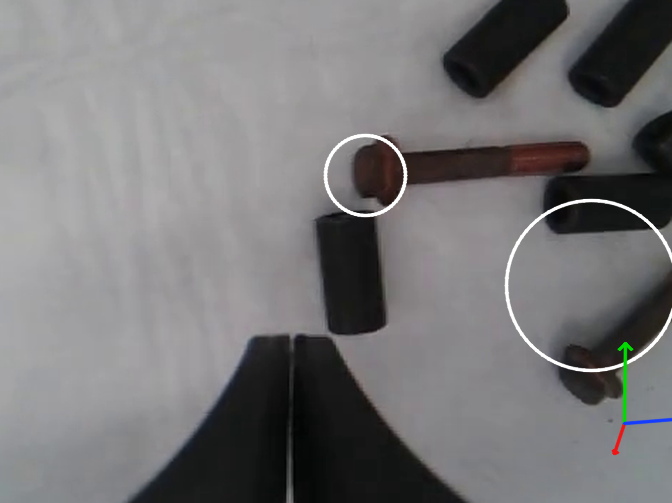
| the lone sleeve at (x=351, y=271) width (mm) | 17 |
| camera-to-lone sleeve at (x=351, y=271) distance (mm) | 183 |
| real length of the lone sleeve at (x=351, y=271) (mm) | 34 |
